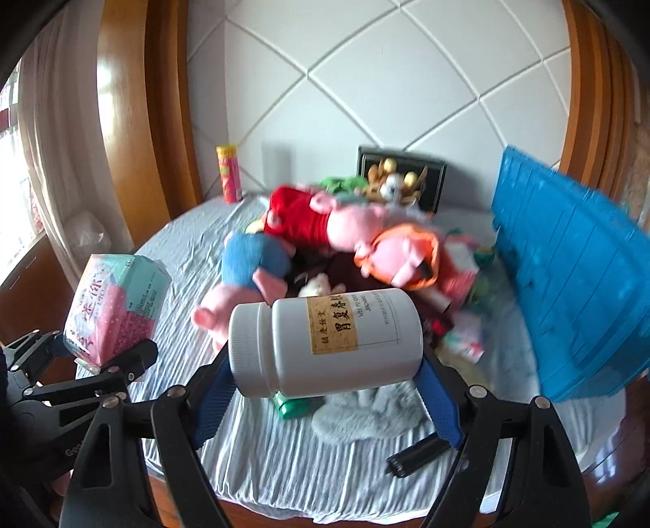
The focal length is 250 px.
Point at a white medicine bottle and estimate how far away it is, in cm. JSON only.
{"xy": [325, 345], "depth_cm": 8.4}
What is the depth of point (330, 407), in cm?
27.1
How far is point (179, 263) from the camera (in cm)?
53.6
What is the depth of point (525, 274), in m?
0.370
